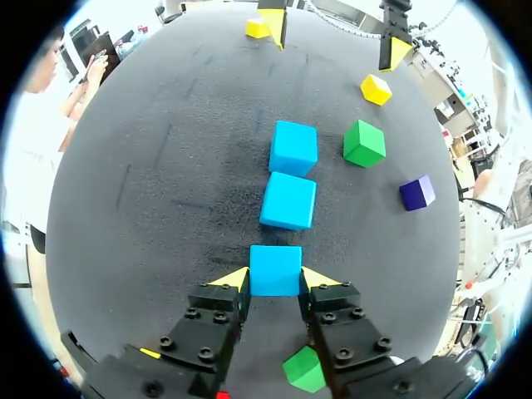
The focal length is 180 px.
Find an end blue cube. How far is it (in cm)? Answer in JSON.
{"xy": [275, 268], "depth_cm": 9.5}
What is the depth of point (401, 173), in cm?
16.8
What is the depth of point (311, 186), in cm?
11.1
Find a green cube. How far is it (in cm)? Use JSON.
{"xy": [364, 143], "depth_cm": 12.8}
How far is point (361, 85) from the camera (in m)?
0.19
